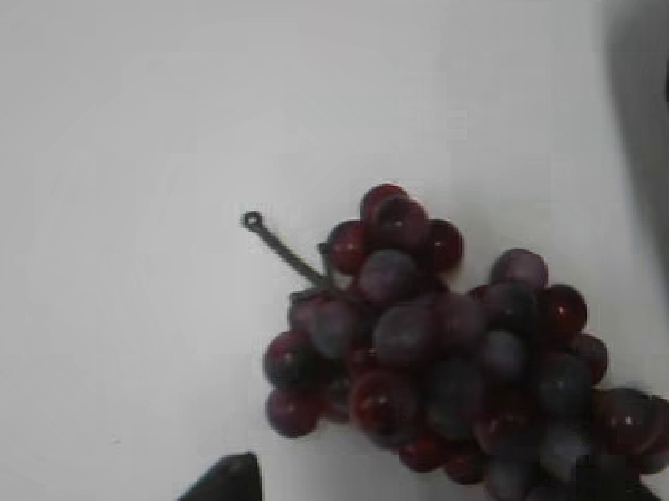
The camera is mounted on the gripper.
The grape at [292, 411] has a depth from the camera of 9 inches.
